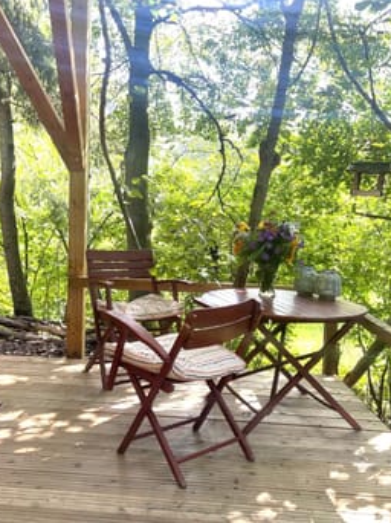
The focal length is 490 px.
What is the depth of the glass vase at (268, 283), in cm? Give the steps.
Edge pixels: (268, 264), (264, 298)
Actual size: about 21.9 cm
Apparent size = sqrt((268 - 264)^2 + (298 - 264)^2) = 34 px
Depth = focal length * actual size / apparent size = 490 * 21.9 / 34 = 315.6 cm
